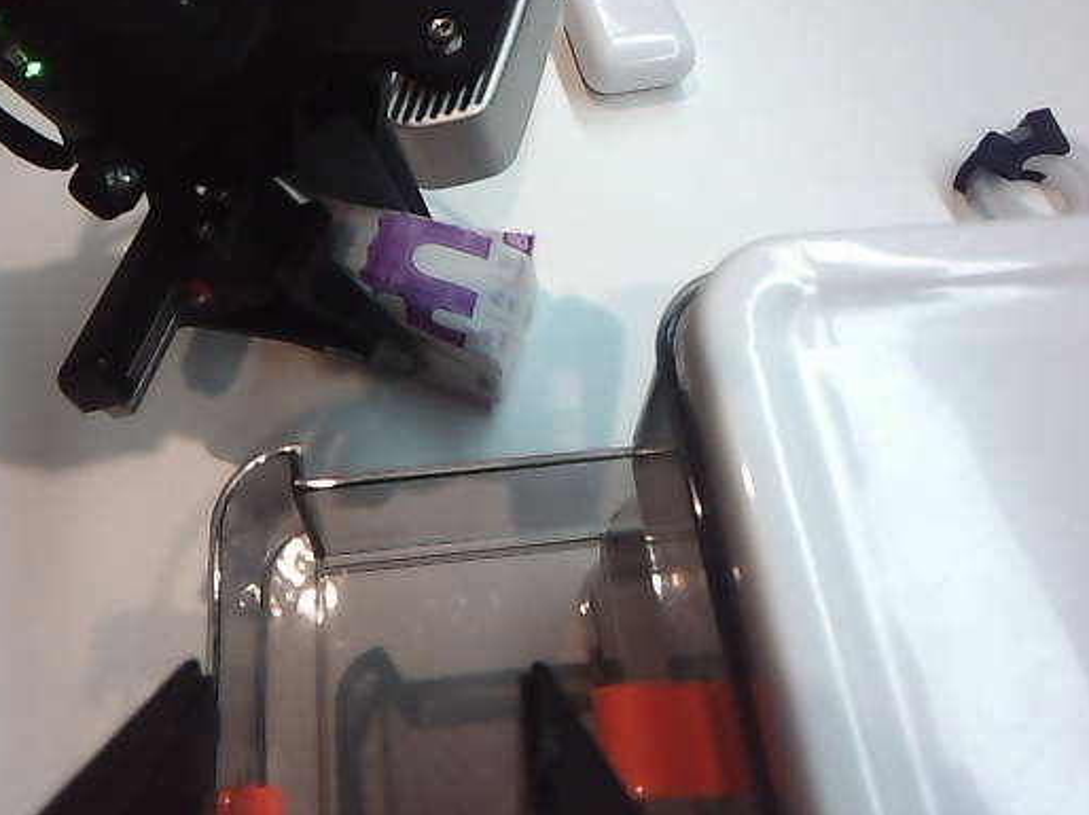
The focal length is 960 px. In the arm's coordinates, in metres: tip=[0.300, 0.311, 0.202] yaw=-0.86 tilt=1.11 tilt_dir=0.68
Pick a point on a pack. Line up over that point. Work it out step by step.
Pack: pixel (456, 291)
Going straight down, the gripper lands: below the picture
Gap right in the picture ≈ 0.011 m
Gap up in the picture ≈ 0.129 m
Picture right, in the arm's axes = (cos(yaw), sin(yaw)) = (cos(-0.86), sin(-0.86)) = (0.652, -0.758)
Picture up, in the arm's axes = (-sin(yaw), cos(yaw)) = (0.758, 0.652)
Move = gap right × picture right + gap up × picture up = 0.011 × (0.652, -0.758) + 0.129 × (0.758, 0.652) = (0.105, 0.076) m
Goal = tip + move = (0.300, 0.311) + (0.105, 0.076) = (0.405, 0.387) m
Distance to move = √(0.105² + 0.076²) = 0.130 m
Already lined up (within 0.02 m)? 0.130 ≥ 0.02, so no
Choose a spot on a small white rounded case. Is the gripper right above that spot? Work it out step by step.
Small white rounded case: pixel (630, 28)
Going straight down, the gripper lands: below the picture
Gap right in the picture ≈ 0.075 m
Gap up in the picture ≈ 0.274 m
Picture right, in the arm's axes = (cos(yaw), sin(yaw)) = (cos(-0.86), sin(-0.86)) = (0.652, -0.758)
Picture up, in the arm's axes = (-sin(yaw), cos(yaw)) = (0.758, 0.652)
Move = gap right × picture right + gap up × picture up = 0.075 × (0.652, -0.758) + 0.274 × (0.758, 0.652) = (0.257, 0.122) m
Goal = tip + move = (0.300, 0.311) + (0.257, 0.122) = (0.557, 0.433) m
Distance to move = √(0.257² + 0.122²) = 0.284 m
Lined up (within 0.02 m)? 0.284 ≥ 0.02, so no
